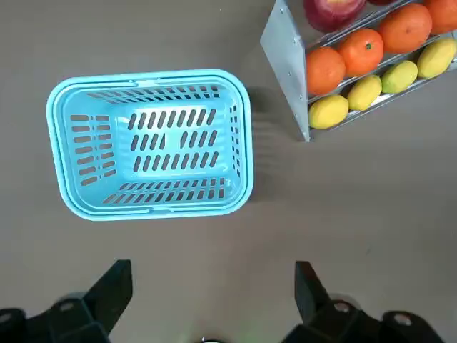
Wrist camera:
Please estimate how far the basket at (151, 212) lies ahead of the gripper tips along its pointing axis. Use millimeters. 303 mm
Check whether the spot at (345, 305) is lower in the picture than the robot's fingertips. Yes
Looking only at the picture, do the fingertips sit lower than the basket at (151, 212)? Yes
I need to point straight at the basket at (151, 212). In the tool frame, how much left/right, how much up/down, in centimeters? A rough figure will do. Left: 13 cm, down: 5 cm
